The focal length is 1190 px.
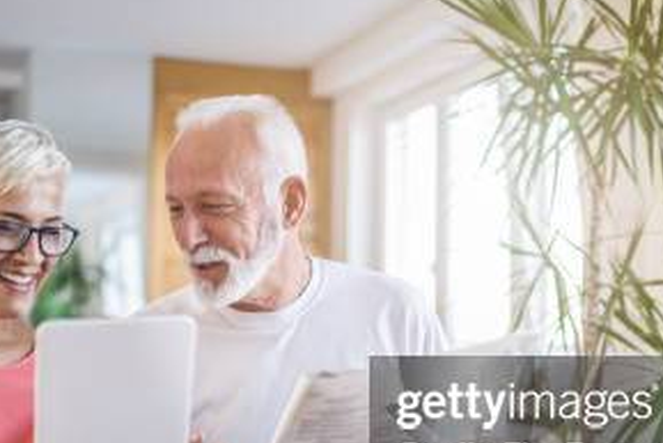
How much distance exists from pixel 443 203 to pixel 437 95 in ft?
1.74

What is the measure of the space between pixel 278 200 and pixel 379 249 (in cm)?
432

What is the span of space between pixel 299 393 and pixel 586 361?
1751 millimetres

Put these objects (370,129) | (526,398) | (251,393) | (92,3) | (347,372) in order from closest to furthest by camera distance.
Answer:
(347,372), (251,393), (526,398), (92,3), (370,129)

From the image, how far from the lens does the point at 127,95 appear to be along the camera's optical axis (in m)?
6.44

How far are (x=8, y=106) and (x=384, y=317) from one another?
5.60 m

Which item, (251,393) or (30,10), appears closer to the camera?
(251,393)

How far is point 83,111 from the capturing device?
6372 millimetres

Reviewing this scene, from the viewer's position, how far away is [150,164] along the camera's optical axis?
653 cm

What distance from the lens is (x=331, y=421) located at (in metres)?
1.36

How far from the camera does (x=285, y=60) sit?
6626mm

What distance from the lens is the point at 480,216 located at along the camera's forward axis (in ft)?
17.8

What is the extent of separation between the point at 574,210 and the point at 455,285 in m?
1.16

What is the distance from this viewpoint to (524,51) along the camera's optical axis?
291 cm

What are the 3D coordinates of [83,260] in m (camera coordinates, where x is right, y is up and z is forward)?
(-1.38, -0.22, 6.50)

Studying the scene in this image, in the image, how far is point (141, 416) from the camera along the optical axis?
124 cm

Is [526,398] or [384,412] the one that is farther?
[526,398]

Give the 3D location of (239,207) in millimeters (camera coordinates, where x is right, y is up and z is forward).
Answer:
(-166, 25, 2135)

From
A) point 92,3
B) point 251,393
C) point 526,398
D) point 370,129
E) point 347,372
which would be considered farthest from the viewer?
point 370,129

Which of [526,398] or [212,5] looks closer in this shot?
[526,398]

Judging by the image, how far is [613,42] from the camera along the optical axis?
4141mm

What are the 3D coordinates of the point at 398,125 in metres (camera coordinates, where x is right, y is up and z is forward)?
(0.35, 0.51, 6.42)

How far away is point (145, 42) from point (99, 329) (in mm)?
5153
